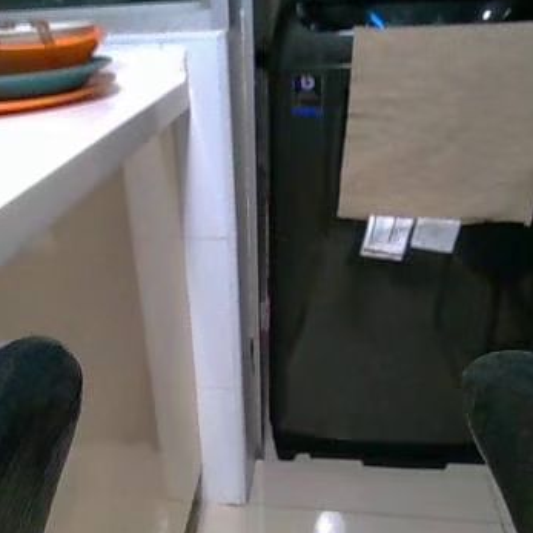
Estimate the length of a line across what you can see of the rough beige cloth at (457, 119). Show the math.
Physical span ≈ 27.5 cm
Endpoints: (455, 219), (459, 27)
Apparent span = √((459 - 455)² + (219 - 27)²) = 192 px
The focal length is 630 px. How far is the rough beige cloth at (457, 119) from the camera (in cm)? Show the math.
Distance from the camera = focal length × physical span / apparent span = 630 × 27.5 / 192 = 90.2 cm
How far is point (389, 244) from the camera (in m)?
1.018
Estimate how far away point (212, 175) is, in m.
0.875
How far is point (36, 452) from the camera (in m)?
0.079
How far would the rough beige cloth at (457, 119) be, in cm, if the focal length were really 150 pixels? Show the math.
Distance from the camera = focal length × physical span / apparent span = 150 × 27.5 / 192 = 21.5 cm
